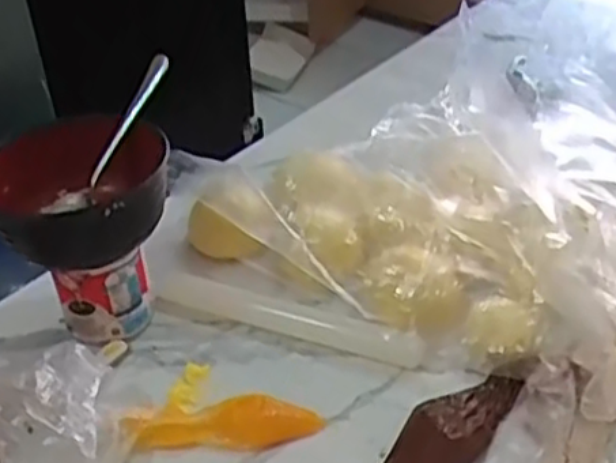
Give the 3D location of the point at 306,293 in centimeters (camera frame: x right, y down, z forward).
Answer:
(-0.1, 4.9, 69.4)

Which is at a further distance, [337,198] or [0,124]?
[0,124]

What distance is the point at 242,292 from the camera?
0.704m

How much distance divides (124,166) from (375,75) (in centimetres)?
34.0

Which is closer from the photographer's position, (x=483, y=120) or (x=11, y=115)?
(x=483, y=120)

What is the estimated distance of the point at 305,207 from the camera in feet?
2.385

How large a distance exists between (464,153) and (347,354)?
0.575 feet

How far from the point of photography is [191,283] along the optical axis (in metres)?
0.719

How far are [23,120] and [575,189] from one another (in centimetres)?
117.8

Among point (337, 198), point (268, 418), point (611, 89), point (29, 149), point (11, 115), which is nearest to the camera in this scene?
point (268, 418)

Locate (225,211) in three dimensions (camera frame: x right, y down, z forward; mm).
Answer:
(-71, -17, 739)

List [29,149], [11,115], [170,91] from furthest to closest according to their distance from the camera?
1. [170,91]
2. [11,115]
3. [29,149]

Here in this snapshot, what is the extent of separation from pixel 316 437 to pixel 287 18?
2.431m

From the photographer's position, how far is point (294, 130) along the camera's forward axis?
0.918 m

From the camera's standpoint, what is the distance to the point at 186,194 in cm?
75.0

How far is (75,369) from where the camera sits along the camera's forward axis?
1.901 ft

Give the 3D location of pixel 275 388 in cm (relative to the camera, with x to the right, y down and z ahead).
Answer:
(-2.5, 11.8, 65.5)

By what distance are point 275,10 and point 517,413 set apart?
2.409 metres

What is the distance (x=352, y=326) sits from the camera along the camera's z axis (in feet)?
2.165

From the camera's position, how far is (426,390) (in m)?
0.646

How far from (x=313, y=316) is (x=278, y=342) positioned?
0.035 metres

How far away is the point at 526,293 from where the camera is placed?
2.058ft

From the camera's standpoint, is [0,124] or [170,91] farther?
[170,91]
